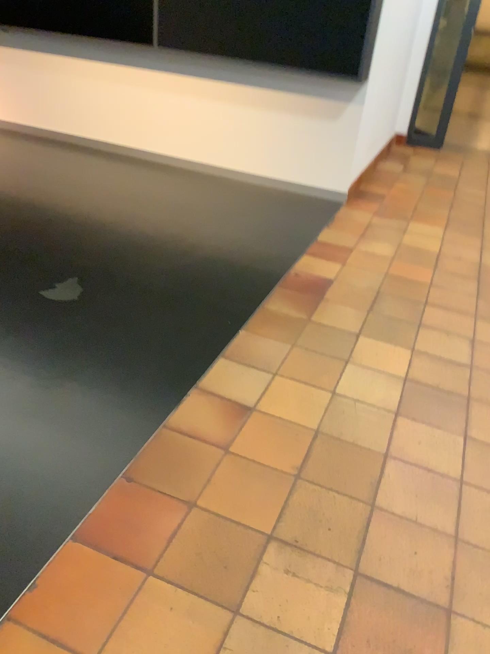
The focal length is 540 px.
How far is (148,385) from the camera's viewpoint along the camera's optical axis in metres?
2.09

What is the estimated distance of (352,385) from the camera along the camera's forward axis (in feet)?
7.22

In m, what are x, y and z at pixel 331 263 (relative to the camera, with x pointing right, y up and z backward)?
(0.51, 0.33, -3.17)

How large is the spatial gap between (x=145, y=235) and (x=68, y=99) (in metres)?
2.26

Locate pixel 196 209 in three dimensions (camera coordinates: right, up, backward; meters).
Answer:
(-0.33, 0.77, -3.76)

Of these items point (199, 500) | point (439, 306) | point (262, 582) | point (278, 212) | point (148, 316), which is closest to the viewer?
point (262, 582)

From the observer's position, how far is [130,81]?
4438 millimetres

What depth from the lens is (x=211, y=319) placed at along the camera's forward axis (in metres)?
2.54

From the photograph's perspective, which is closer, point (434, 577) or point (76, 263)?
point (434, 577)

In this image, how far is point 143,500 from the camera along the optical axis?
1621 millimetres

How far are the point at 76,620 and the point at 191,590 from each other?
0.28 metres

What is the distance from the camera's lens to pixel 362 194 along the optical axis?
14.2ft

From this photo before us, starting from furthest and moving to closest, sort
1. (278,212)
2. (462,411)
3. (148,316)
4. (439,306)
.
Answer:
(278,212), (439,306), (148,316), (462,411)

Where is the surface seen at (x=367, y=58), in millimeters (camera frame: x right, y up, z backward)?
(840, 1774, -3678)

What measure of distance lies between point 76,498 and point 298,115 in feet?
10.9

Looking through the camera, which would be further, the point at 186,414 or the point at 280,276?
the point at 280,276

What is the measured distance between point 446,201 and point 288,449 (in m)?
3.20

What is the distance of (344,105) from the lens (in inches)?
152

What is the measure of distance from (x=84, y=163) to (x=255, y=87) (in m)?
1.58

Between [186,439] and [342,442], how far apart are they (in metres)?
0.55

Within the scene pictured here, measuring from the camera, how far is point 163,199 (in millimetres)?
3902

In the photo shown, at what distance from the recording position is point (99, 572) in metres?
1.41

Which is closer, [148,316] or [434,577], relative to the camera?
[434,577]
